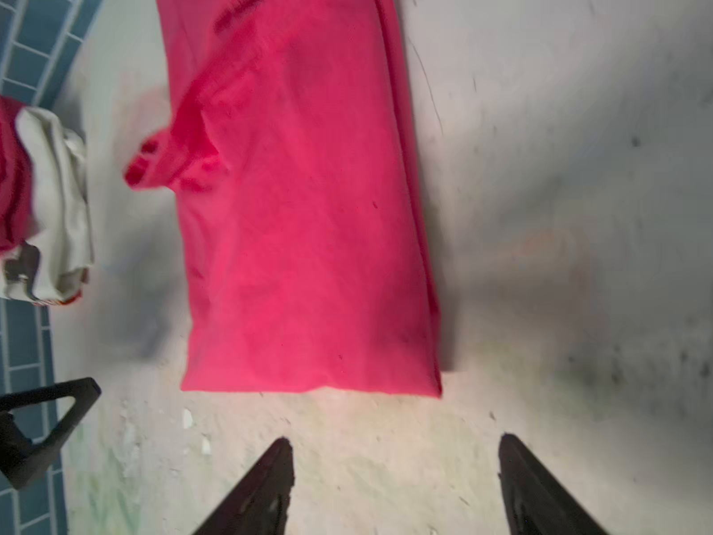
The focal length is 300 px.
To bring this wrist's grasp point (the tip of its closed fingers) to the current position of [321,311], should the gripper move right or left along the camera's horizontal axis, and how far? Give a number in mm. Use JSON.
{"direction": "left", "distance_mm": 26}

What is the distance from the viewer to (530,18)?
11.3cm

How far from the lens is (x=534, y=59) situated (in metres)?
0.112

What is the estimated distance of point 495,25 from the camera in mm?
122

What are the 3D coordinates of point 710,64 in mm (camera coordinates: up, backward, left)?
(58, -82, -108)

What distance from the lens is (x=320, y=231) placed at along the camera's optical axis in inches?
6.10

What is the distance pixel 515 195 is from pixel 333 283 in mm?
89

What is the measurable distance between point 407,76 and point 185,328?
0.264 m

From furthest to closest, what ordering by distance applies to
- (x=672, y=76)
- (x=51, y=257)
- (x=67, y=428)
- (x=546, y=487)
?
(x=51, y=257) → (x=67, y=428) → (x=672, y=76) → (x=546, y=487)

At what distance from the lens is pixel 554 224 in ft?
0.351

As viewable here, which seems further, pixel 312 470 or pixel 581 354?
pixel 312 470

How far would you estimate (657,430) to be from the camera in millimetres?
87

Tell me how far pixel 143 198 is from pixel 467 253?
0.347 meters

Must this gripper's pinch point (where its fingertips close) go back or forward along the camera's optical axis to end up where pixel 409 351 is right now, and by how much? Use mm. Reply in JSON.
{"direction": "forward", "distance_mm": 36}

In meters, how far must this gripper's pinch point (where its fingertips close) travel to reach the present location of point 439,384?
0.042

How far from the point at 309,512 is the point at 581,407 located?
172 millimetres

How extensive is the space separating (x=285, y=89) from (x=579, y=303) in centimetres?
16.2

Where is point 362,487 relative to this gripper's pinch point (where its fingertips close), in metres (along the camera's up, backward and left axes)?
(-0.060, -0.071, 0.006)

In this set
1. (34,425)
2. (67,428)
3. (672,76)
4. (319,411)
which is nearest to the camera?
(672,76)

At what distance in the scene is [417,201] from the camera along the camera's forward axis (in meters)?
0.136

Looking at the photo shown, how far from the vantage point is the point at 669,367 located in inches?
3.37

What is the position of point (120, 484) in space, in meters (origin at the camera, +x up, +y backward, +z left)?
(-0.251, -0.398, 0.288)

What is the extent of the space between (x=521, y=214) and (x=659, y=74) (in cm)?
5.7

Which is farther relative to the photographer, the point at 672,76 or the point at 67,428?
the point at 67,428

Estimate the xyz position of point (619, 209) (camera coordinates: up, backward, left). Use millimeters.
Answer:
(19, -95, -91)

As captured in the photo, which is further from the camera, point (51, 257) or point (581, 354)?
point (51, 257)

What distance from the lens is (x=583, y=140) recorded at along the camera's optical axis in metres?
0.102
